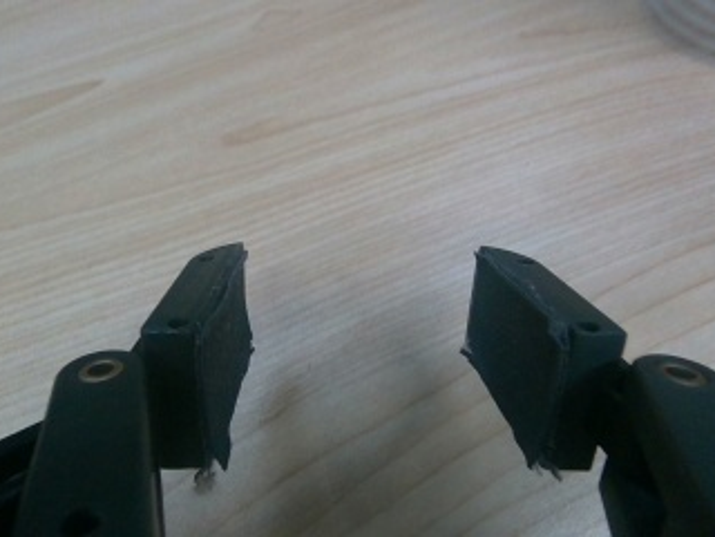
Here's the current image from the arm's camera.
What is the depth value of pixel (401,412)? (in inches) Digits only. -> 4.6
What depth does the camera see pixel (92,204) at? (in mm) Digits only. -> 148
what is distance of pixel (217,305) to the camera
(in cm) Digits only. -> 7.9
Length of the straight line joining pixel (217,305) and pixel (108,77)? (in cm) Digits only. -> 14.8
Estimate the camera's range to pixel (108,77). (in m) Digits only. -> 0.180
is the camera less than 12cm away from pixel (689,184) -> No
